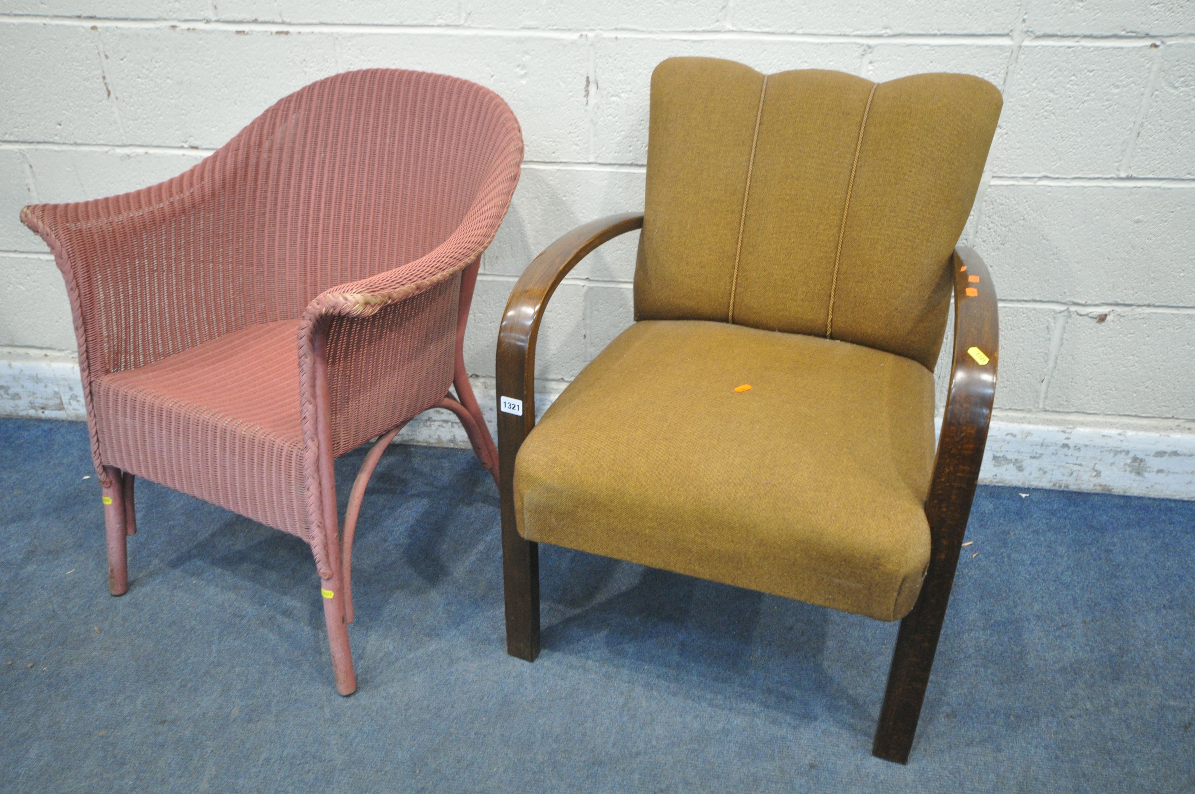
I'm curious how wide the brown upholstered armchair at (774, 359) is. approximately 65 cm
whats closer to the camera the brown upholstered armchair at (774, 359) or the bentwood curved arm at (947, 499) the bentwood curved arm
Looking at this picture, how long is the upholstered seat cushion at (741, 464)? approximately 48 cm
